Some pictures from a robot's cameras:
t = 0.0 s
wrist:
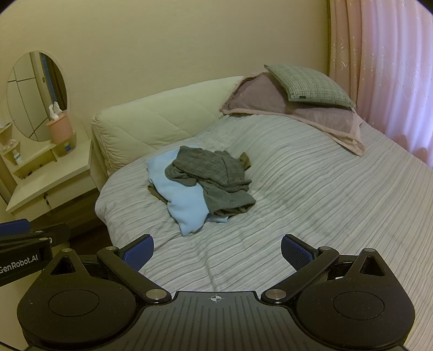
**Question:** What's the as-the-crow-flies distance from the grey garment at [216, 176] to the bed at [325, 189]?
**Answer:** 370 mm

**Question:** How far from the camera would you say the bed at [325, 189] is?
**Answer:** 617 mm

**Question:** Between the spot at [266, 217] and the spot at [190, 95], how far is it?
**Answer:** 797 mm

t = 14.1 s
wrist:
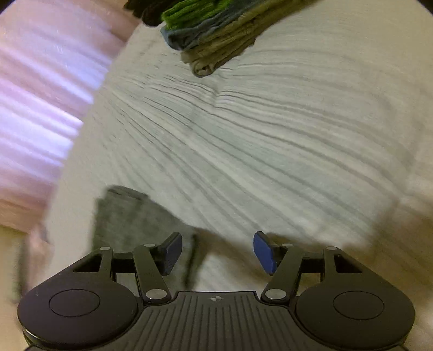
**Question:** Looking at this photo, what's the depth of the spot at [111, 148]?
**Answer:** 468 mm

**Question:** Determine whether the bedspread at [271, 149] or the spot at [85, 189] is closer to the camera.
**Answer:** The bedspread at [271, 149]

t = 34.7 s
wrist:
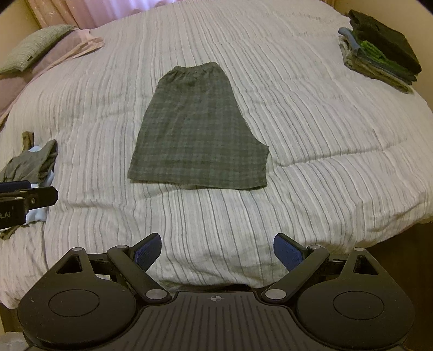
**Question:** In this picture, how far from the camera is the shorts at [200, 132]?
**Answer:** 422 mm

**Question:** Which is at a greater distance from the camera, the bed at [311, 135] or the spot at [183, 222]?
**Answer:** The bed at [311, 135]

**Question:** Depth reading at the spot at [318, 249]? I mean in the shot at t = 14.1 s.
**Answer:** 136 mm

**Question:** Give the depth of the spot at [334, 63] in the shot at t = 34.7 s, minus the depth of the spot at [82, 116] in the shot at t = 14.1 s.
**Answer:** -806 mm

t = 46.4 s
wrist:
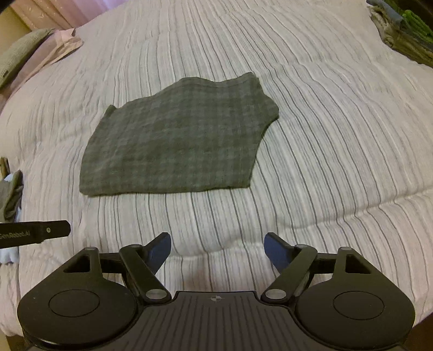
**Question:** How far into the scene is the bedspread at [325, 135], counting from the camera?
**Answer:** 241 mm

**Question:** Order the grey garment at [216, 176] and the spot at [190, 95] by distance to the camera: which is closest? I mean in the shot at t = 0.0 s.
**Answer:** The grey garment at [216, 176]

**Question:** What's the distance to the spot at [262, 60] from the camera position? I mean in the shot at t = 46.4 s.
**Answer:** 319 mm

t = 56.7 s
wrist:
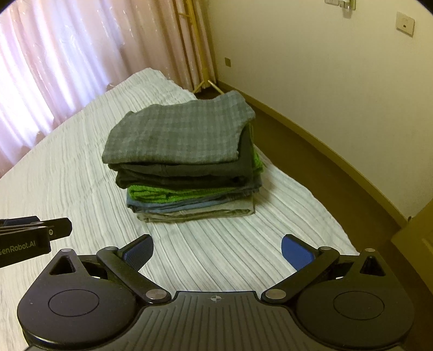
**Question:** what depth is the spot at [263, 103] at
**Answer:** 1632 mm

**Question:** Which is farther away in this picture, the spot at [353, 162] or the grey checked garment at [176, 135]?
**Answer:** The spot at [353, 162]

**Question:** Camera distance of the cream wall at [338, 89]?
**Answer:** 941 mm

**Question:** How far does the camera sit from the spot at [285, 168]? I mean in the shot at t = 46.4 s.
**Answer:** 237 mm

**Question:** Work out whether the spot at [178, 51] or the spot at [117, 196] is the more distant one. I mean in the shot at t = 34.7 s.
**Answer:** The spot at [178, 51]

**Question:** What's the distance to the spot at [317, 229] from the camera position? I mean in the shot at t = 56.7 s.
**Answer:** 415 mm

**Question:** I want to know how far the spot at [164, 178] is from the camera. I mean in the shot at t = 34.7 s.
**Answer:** 381 mm

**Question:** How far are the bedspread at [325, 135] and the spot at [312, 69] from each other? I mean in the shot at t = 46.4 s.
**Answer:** 142 mm

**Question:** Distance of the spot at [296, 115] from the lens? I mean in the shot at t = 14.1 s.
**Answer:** 187 mm

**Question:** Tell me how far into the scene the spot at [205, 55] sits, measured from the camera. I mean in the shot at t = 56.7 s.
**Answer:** 1701 mm

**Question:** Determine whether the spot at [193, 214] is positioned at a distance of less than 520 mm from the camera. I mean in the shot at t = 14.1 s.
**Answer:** Yes

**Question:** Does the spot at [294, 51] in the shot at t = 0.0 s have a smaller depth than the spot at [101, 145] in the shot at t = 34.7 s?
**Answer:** No

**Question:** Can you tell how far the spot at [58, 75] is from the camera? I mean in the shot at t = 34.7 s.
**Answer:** 577 mm

